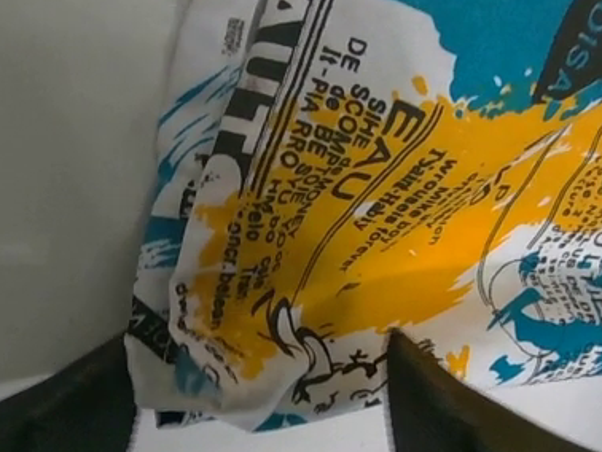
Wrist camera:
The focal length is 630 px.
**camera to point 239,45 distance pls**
That's 4.9 in.

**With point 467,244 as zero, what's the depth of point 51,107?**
My estimate is -2.9 in.

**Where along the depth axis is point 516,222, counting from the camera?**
I'd estimate 7.4 in.

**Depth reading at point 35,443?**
Point 35,443 sits about 3.1 in away.

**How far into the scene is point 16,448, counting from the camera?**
Around 3.0 in.

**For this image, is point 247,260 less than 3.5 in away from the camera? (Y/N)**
N

